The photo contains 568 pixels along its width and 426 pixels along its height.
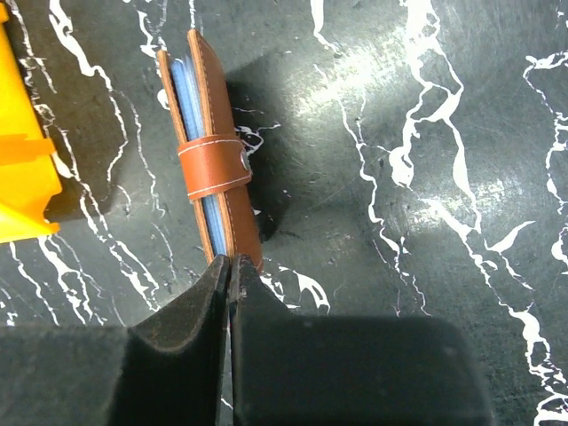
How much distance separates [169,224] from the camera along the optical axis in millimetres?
250

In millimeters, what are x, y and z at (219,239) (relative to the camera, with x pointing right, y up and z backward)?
(-30, -12, -178)

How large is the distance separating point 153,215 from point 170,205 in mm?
16

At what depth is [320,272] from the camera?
0.764 ft

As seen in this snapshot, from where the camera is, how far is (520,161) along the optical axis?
7.63 inches

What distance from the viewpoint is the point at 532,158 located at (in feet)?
0.63

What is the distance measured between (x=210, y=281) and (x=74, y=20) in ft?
0.70

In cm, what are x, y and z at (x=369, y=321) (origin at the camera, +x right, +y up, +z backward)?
(0.7, -1.0, -3.5)

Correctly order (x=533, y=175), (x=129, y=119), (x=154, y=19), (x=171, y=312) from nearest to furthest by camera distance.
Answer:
(x=171, y=312) < (x=533, y=175) < (x=154, y=19) < (x=129, y=119)

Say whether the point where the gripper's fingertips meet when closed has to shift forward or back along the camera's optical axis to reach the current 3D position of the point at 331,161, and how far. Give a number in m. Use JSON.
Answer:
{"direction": "forward", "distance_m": 0.067}

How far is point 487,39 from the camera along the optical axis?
18.4 cm

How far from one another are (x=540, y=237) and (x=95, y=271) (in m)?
0.28

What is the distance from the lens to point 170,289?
0.26 meters

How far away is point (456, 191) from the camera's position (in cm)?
20.4

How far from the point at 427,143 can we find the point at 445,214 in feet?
0.13

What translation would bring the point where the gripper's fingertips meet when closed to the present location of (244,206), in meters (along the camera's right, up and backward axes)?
(0.001, 0.022, -0.042)

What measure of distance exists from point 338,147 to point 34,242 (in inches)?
9.56

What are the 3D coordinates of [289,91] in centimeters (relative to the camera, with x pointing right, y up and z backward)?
(0.3, 6.6, -21.0)

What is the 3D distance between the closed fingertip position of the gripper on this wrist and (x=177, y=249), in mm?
117

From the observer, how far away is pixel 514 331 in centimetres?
21.6

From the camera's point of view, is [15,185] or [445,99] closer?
[445,99]

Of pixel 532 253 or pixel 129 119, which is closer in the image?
pixel 532 253

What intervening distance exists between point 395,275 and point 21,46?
0.918 ft

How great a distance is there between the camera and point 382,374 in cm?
3.2

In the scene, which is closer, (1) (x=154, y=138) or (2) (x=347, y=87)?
(2) (x=347, y=87)

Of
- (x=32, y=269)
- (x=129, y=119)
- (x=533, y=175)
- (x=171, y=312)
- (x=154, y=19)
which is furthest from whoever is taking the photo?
(x=32, y=269)

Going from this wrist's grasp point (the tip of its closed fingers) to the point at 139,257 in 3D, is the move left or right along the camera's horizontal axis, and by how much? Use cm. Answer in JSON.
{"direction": "left", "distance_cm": 8.1}
